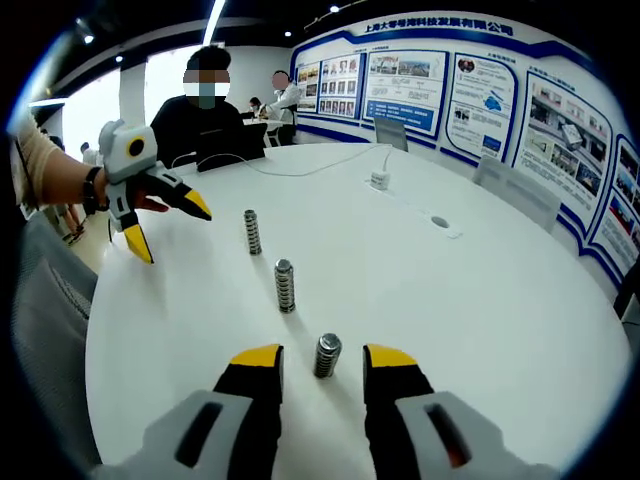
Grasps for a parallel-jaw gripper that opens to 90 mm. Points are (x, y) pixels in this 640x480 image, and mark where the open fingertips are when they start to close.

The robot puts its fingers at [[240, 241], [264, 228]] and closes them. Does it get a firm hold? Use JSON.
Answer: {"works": true}

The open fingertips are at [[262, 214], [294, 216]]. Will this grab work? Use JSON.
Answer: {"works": false, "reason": "misses"}

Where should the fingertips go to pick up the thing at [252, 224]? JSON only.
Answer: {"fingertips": [[235, 238], [270, 231]]}

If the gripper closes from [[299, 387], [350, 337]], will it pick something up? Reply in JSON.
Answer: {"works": true}

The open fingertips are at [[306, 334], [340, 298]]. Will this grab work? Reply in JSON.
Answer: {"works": false, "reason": "misses"}

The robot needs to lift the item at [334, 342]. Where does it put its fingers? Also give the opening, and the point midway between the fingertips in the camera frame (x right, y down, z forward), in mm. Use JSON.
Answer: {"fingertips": [[300, 355], [352, 366]], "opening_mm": 37, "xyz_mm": [2, 78, 130]}

